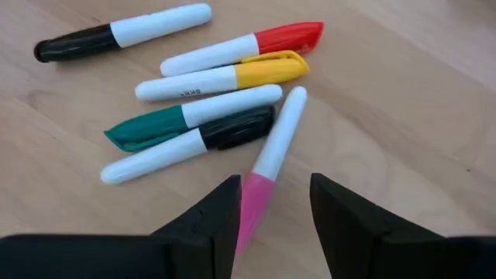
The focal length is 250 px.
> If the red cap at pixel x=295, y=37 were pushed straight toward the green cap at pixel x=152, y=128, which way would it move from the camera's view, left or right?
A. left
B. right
A. left
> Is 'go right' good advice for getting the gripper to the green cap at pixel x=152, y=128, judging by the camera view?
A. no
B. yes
A. no
